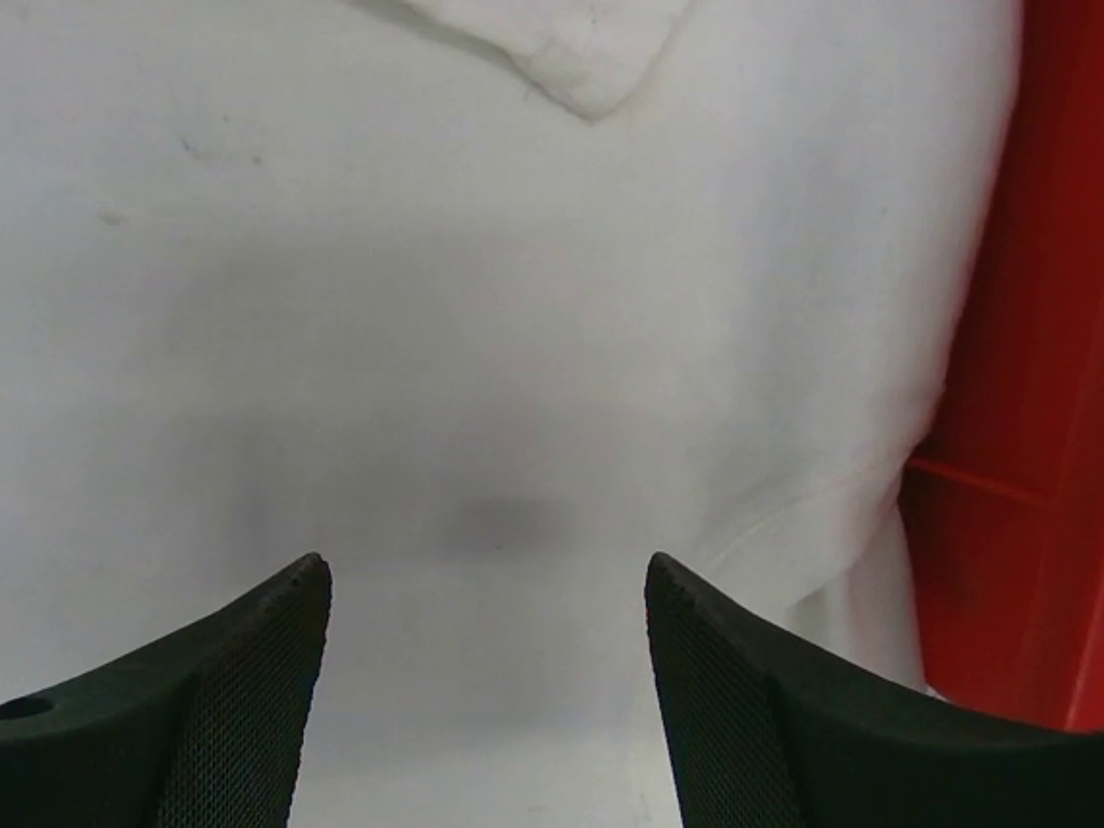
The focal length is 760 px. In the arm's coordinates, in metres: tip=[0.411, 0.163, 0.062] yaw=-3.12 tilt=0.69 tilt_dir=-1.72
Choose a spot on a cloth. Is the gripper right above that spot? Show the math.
Cloth: pixel (252, 281)
Spot straight below the gripper: (461, 512)
Offset right in the picture ≈ -0.049 m
Offset up in the picture ≈ 0.057 m
Picture right, in the arm's axes = (cos(yaw), sin(yaw)) = (cos(-3.12), sin(-3.12)) = (-1.000, -0.022)
Picture up, in the arm's axes = (-sin(yaw), cos(yaw)) = (0.022, -1.000)
Move = offset right × picture right + offset up × picture up = -0.049 × (-1.000, -0.022) + 0.057 × (0.022, -1.000) = (0.050, -0.056) m
Goal = tip + move = (0.411, 0.163) + (0.050, -0.056) = (0.461, 0.107) m
Distance to move = √(0.050² + (-0.056)²) = 0.075 m
Lined up (within 0.02 m)? 0.075 ≥ 0.02, so no
